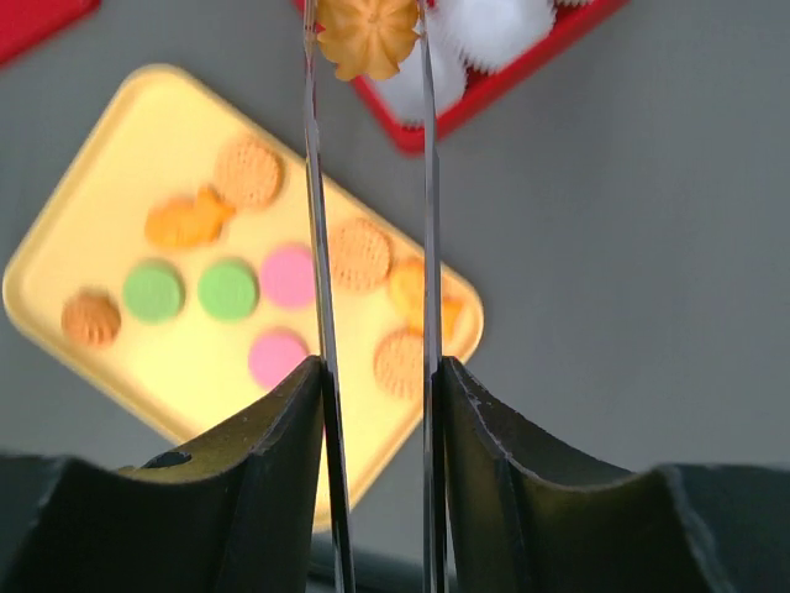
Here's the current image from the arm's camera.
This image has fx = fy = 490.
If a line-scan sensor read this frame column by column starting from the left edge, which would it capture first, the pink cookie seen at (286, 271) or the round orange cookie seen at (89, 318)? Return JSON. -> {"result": "the round orange cookie"}
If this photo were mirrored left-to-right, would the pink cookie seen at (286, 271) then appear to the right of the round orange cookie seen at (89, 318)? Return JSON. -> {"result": "no"}
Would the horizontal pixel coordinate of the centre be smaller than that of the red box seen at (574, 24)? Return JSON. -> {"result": "yes"}
